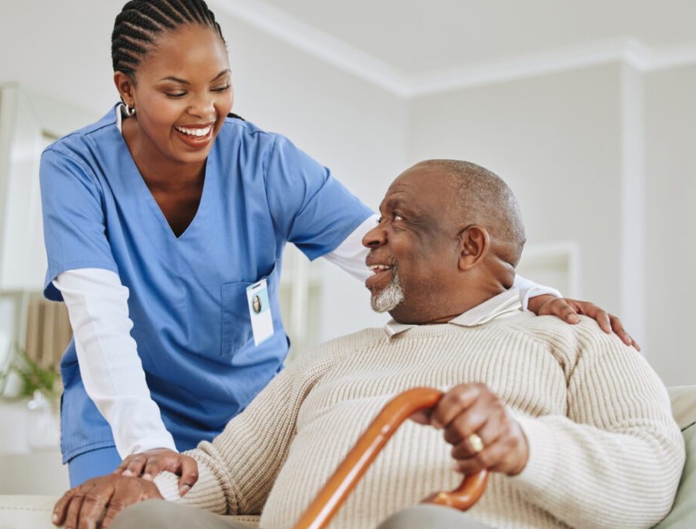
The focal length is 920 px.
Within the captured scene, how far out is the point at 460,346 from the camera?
1.33m

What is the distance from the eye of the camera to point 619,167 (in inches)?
196

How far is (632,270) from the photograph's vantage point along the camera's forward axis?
4975mm

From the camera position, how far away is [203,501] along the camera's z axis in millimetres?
1363

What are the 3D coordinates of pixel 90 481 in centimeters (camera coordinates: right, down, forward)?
(-34, 28, 121)

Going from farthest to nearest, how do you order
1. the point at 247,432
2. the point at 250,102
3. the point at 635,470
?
the point at 250,102 > the point at 247,432 > the point at 635,470

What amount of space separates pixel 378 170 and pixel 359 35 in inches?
33.1

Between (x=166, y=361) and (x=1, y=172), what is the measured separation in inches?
75.5

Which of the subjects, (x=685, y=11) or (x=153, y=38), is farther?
(x=685, y=11)

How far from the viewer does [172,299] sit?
1.70m

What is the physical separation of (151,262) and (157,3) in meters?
0.46

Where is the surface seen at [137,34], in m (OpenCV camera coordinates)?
(-0.36, -0.39, 1.56)

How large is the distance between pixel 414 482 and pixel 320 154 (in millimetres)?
4059

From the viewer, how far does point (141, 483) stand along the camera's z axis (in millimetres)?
1213

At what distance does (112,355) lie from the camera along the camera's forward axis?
1.45 m

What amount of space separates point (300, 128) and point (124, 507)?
3.92 metres

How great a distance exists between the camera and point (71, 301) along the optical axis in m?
1.51

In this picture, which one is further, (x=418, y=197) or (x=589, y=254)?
(x=589, y=254)

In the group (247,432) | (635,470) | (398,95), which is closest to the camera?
(635,470)

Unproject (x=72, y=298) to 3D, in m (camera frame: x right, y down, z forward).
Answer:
(-0.45, 0.06, 1.51)

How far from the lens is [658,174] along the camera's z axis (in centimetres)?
509

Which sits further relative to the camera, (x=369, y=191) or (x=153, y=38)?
(x=369, y=191)

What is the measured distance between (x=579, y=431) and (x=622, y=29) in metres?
4.28
